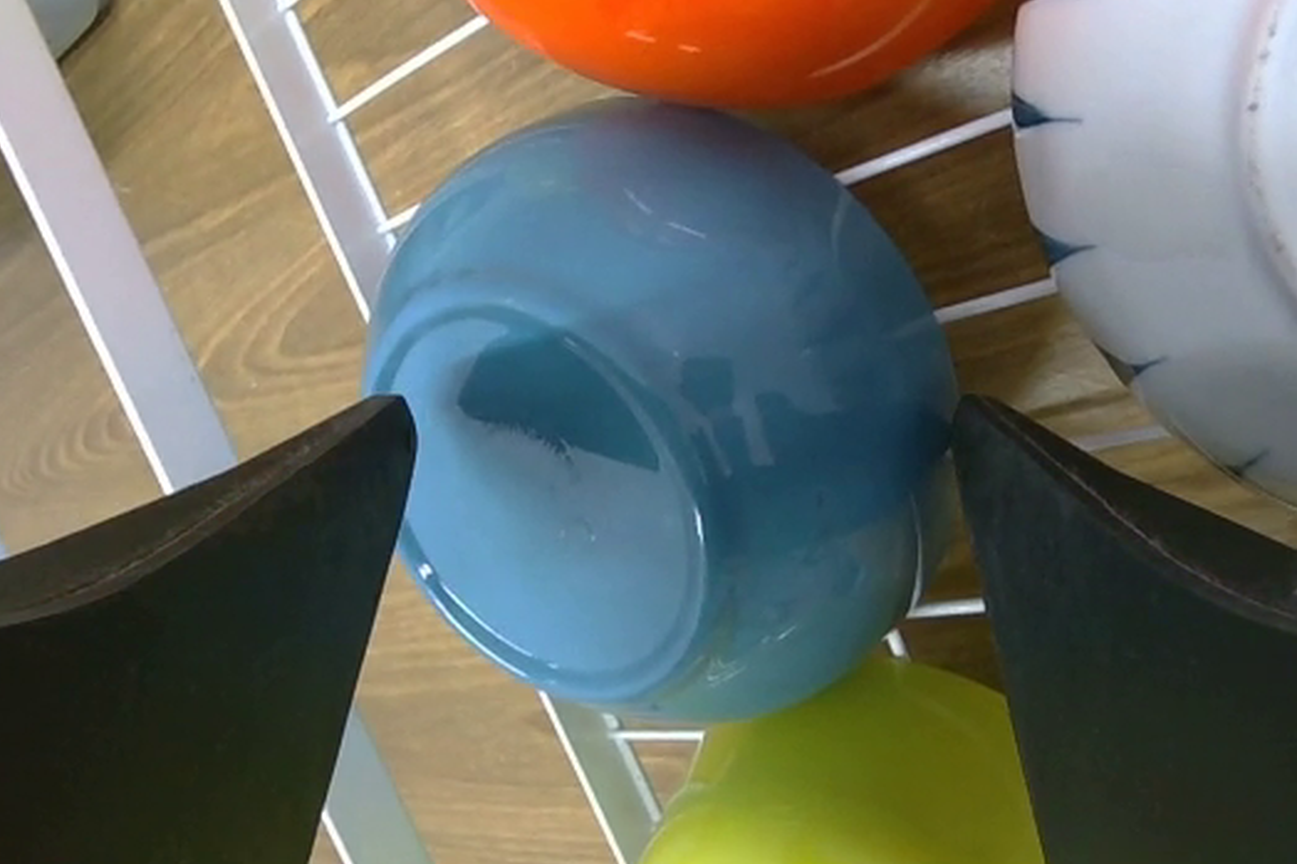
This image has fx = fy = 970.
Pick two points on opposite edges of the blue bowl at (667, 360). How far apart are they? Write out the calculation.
True span ≈ 10.3 cm
Opposite edges: (603, 105), (731, 718)
Span in the image = √((731 - 603)² + (718 - 105)²) = 626 px
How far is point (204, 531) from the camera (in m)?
0.094
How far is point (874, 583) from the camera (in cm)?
14.9
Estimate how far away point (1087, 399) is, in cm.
19.5
